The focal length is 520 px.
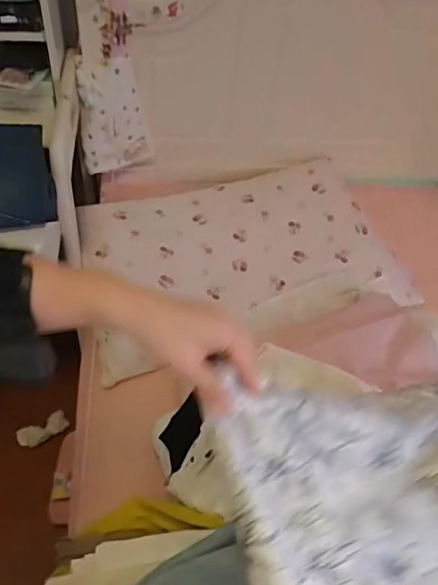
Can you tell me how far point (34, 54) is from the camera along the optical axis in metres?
1.115

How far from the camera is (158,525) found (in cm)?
75.7

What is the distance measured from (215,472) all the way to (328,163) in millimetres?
801

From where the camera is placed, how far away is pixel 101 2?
3.346ft

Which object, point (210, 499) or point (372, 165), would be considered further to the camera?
point (372, 165)

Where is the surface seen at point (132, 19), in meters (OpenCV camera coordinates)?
(-0.164, -0.515, 1.005)

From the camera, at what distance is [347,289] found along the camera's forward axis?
1.083m

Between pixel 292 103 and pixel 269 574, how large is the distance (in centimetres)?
109.1

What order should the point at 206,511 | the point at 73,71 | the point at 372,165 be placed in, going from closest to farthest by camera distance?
1. the point at 206,511
2. the point at 73,71
3. the point at 372,165

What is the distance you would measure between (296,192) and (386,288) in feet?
0.995

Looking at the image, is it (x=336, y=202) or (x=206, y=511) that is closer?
(x=206, y=511)

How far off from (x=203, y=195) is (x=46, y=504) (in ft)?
2.734

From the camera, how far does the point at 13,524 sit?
1.197 meters

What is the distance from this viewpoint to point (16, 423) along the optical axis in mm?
1367

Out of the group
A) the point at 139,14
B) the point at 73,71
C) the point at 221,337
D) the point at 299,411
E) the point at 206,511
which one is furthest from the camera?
the point at 73,71

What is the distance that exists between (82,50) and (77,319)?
0.910m

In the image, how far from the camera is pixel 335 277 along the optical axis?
3.608ft

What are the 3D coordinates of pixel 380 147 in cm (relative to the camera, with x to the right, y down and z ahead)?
(39.0, -34.9, 129.1)

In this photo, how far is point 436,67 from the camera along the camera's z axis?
116.1 centimetres

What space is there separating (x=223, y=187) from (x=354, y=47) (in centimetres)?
40.5

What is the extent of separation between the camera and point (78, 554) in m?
0.773

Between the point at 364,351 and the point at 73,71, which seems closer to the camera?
the point at 364,351

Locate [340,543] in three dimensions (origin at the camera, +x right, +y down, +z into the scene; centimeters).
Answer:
(9.6, 19.8, 40.8)
